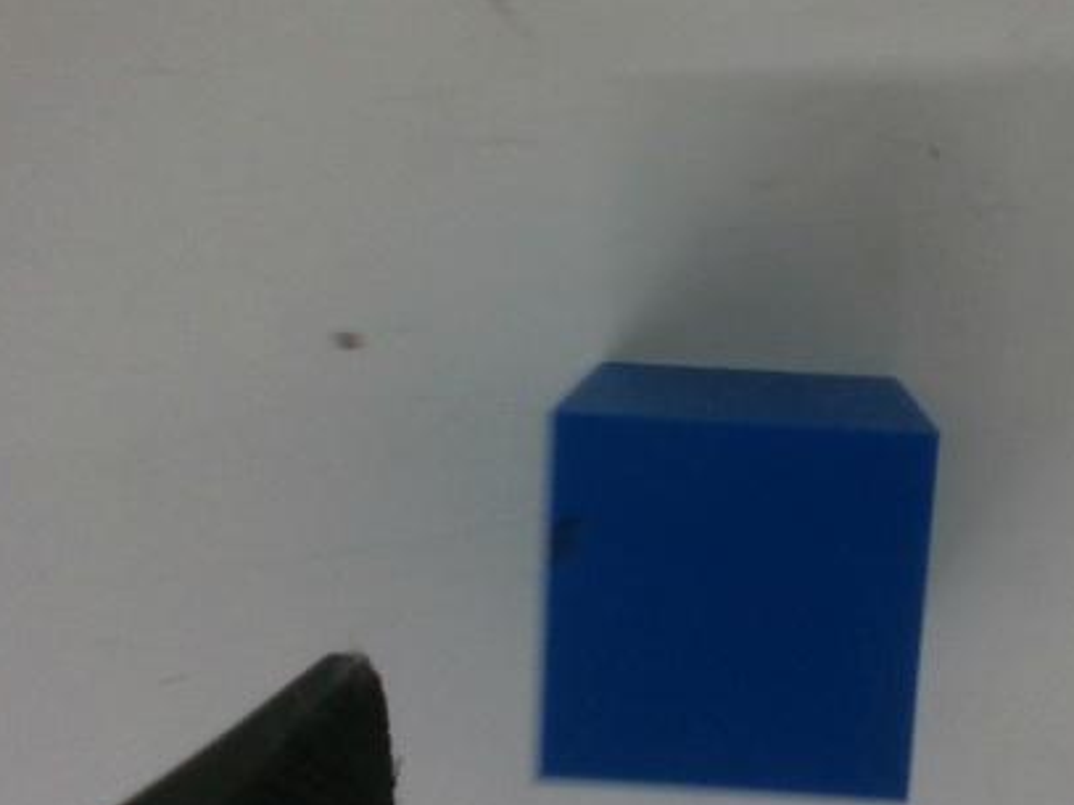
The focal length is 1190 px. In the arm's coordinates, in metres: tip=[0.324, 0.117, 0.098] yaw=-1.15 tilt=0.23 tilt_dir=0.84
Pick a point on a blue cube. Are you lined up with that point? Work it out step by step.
Blue cube: pixel (740, 574)
Spot straight below the gripper: (764, 633)
Offset right in the picture ≈ -0.003 m
Offset up in the picture ≈ 0.008 m
Picture right, in the arm's axes = (cos(yaw), sin(yaw)) = (cos(-1.15), sin(-1.15)) = (0.408, -0.913)
Picture up, in the arm's axes = (-sin(yaw), cos(yaw)) = (0.913, 0.408)
Move = offset right × picture right + offset up × picture up = -0.003 × (0.408, -0.913) + 0.008 × (0.913, 0.408) = (0.006, 0.006) m
New position = tip + move = (0.324, 0.117) + (0.006, 0.006) = (0.330, 0.123) m
Distance to move = √(0.006² + 0.006²) = 0.008 m
Lined up (within 0.02 m)? 0.008 < 0.02, so yes
